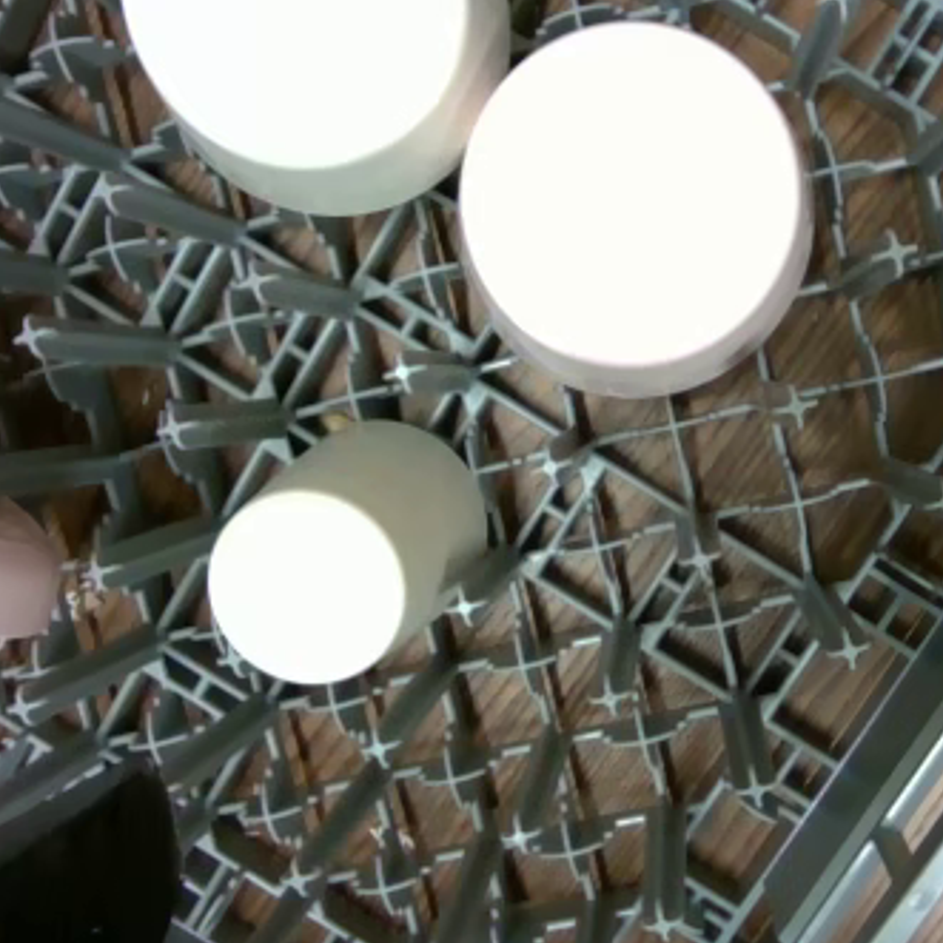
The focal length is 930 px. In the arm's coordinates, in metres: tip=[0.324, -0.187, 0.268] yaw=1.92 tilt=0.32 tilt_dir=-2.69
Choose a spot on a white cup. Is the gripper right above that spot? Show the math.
White cup: pixel (346, 548)
Where the gripper would land: (639, 493)
Gap right in the image ≈ -0.080 m
Gap up in the image ≈ -0.004 m
Image right, in the arm's axes = (cos(yaw), sin(yaw)) = (cos(1.92), sin(1.92)) = (-0.342, 0.940)
Image up, in the arm's axes = (-sin(yaw), cos(yaw)) = (-0.940, -0.342)
Move = gap right * image right + gap up * image up = -0.080 * (-0.342, 0.940) + (-0.004) * (-0.940, -0.342) = (0.031, -0.074) m
New position = tip + move = (0.324, -0.187) + (0.031, -0.074) = (0.355, -0.261) m
Length of the move = sqrt(0.031^2 + (-0.074)^2) = 0.080 m
Lined up (within 0.02 m)? 0.080 >= 0.02, so no
